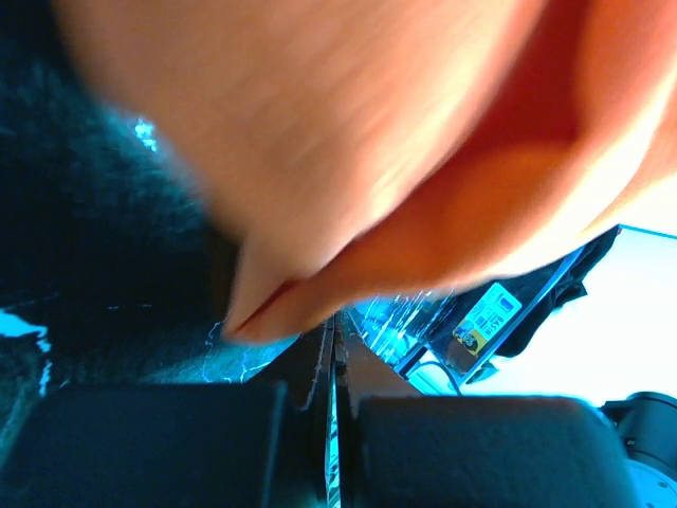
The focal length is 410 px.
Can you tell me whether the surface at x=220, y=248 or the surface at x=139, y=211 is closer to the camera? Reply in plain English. I'd say the surface at x=139, y=211.
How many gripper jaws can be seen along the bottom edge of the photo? Two jaws
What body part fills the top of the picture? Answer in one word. Hand
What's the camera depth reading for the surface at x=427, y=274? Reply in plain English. About 3.9 inches.
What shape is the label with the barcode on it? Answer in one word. Rectangular
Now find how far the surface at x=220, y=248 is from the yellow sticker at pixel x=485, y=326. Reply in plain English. 22.8 inches
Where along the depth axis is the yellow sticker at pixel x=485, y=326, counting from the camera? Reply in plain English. That's 23.7 inches.
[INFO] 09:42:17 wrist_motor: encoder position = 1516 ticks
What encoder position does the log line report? The log line reports an encoder position of 1516 ticks.
